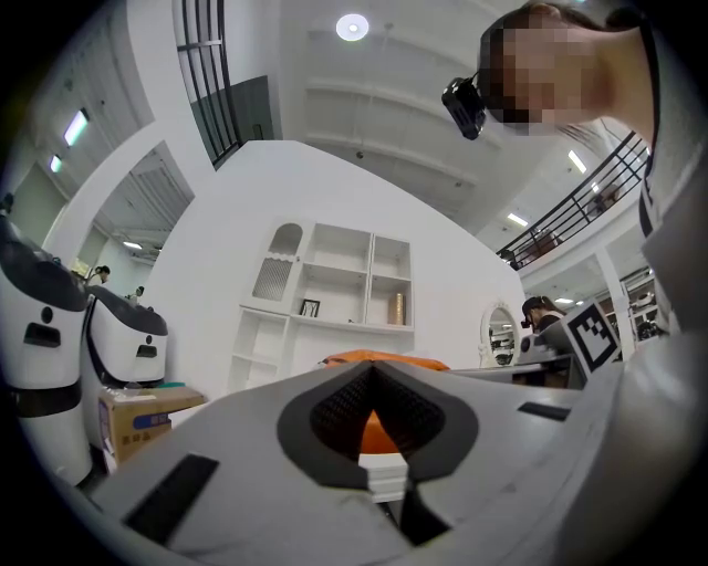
(1) In this picture, how far from the camera is point (445,140)? [m]
Solution: 3.17
(2) please estimate depth for point (488,324)
[m]
Solution: 1.17
(3) Who's closer to the camera, point (226,154) or point (410,316)?
Solution: point (410,316)
(4) How far does point (503,195) lie from the point of view of this shot? [m]
Solution: 3.76
(5) Which object, point (329,230) or point (413,177), has more distance to the camera?
Solution: point (413,177)
